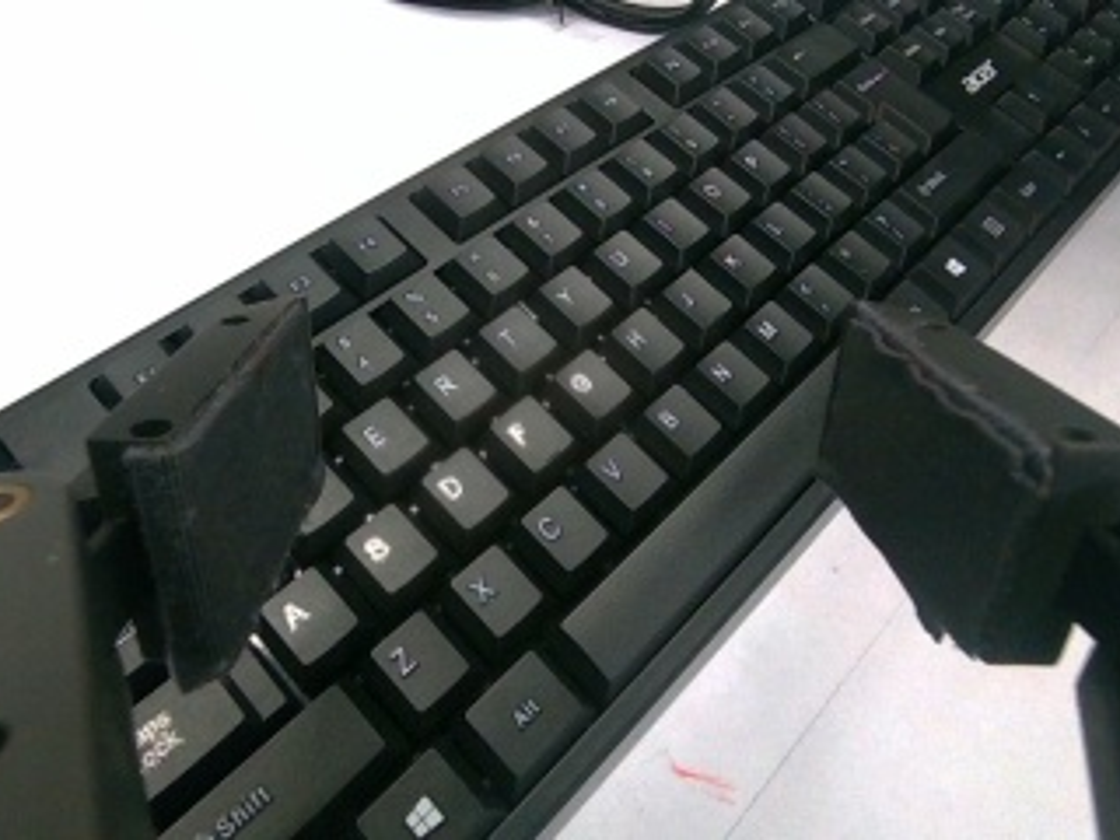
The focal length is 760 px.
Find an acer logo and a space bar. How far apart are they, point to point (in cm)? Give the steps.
Acer logo: pixel (981, 75), depth ≈ 25.3 cm
Space bar: pixel (659, 586), depth ≈ 14.9 cm
Difference across the image ≈ 19.6 cm
Depth difference = 25.3 - 14.9 = 10.4 cm
Straight-line distance = √(difference across the image² + depth difference²) = √(19.6² + 10.4²) = 22.2 cm
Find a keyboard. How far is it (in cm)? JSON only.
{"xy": [579, 299], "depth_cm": 17.7}
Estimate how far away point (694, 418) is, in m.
0.17
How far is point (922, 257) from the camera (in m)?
0.21
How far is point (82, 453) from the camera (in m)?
0.14
